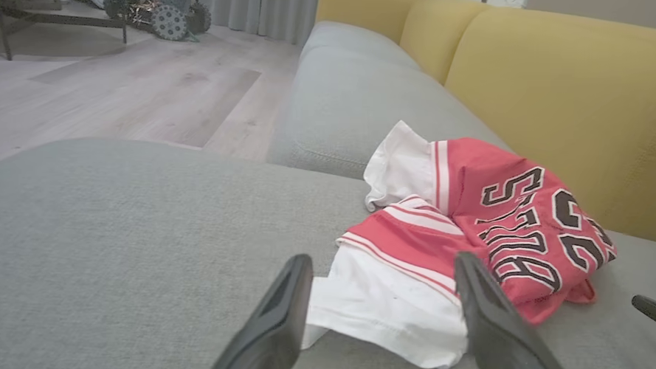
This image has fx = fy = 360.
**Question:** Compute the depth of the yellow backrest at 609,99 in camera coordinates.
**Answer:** From the viewpoint of this photo, the yellow backrest at 609,99 is 25.3 in away.

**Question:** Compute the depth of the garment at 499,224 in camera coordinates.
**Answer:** From the viewpoint of this photo, the garment at 499,224 is 12.6 in away.

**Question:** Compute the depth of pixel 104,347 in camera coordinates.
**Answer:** From the viewpoint of this photo, pixel 104,347 is 7.8 in away.

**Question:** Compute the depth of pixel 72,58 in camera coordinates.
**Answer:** From the viewpoint of this photo, pixel 72,58 is 71.4 in away.

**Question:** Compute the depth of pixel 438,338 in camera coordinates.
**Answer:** From the viewpoint of this photo, pixel 438,338 is 8.2 in away.

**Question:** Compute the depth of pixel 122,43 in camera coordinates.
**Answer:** From the viewpoint of this photo, pixel 122,43 is 86.6 in away.

